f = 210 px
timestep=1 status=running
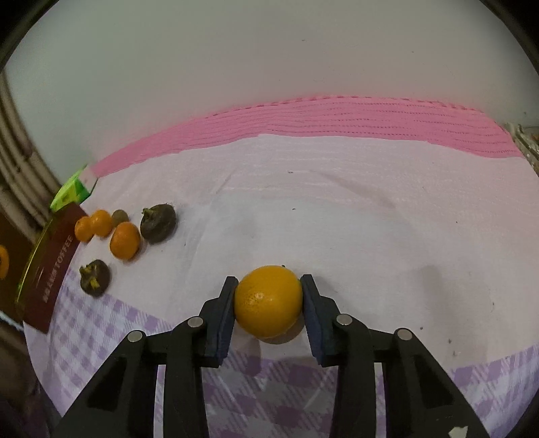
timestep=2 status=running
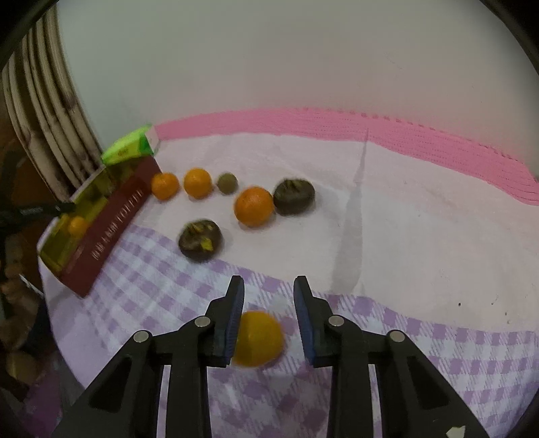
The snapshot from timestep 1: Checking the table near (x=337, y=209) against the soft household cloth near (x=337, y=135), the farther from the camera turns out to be the soft household cloth.
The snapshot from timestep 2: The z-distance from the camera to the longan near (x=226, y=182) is 23.5 cm.
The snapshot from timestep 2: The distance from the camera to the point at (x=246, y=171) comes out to 27.2 cm.
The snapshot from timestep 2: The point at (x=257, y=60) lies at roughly 35.5 cm from the camera.
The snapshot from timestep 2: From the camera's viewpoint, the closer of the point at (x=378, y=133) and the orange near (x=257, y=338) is the orange near (x=257, y=338).
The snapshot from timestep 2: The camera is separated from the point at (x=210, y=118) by 48.7 cm.
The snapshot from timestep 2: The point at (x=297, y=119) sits 37.2 cm from the camera.
